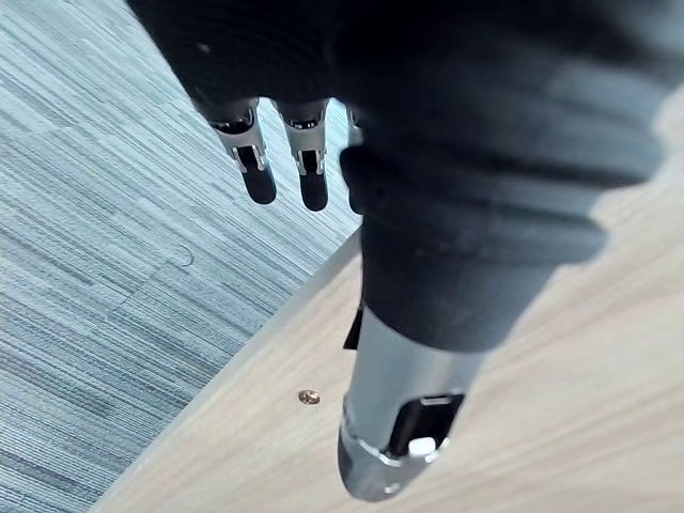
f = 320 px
**Estimate the camera's range to the point at <657, 312>. Use meters. Just the number.**
0.143

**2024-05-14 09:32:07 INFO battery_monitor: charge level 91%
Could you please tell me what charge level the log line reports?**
91%

**How far is the spot at <577, 428> from the point at <425, 465>? Use meters. Just the number.**
0.148

**The spot at <577, 428> or the point at <457, 88>: which one is nearer the camera?**
point at <457, 88>

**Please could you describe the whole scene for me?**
A black and silver robotic hand reaches down from the top of the view, with its nearest finger over a pale wood-grain surface. A small, round, copper-coloured item is on that surface. To the left, a streaked blue-grey carpet covers the floor.

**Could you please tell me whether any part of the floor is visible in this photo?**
Yes, part of the floor is visible on the left side.

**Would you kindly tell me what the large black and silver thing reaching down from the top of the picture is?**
A robotic hand

